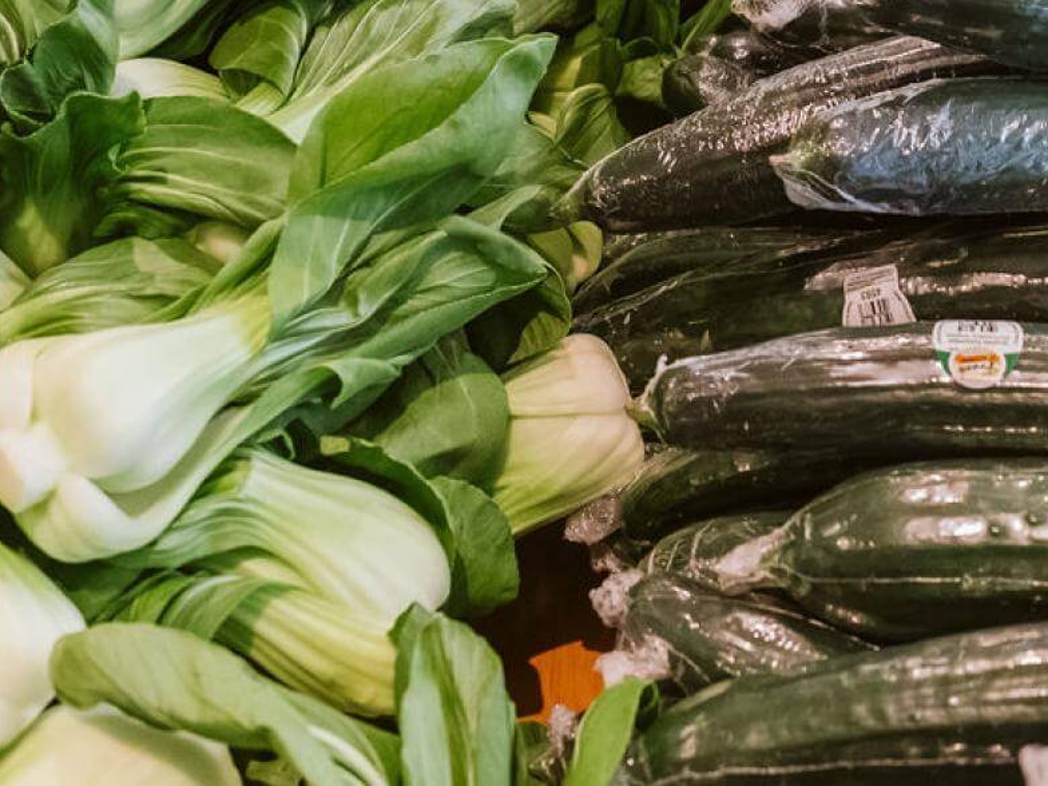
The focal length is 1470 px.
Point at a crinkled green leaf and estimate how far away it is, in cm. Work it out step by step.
Location: (399, 157)
Edges: (270, 286), (547, 39)
Size in the image = √((547 − 270)² + (286 − 39)²) = 371 px
True size ≈ 12.4 cm
Depth = focal length × true size / size in the image = 1470 × 12.4 / 371 = 49.1 cm
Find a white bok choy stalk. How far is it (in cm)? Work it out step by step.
Location: (298, 576)
Edges: (122, 558), (437, 607)
Size in the image = √((437 − 122)² + (607 − 558)²) = 319 px
True size ≈ 10.7 cm
Depth = focal length × true size / size in the image = 1470 × 10.7 / 319 = 49.3 cm
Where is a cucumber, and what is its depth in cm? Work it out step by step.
Location: (743, 141)
Edges: (567, 210), (987, 60)
Size in the image = √((987 − 567)² + (210 − 60)²) = 446 px
True size ≈ 17.0 cm
Depth = focal length × true size / size in the image = 1470 × 17.0 / 446 = 56.0 cm
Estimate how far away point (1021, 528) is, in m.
0.45
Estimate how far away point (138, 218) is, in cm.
54.4
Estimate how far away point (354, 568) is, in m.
0.50
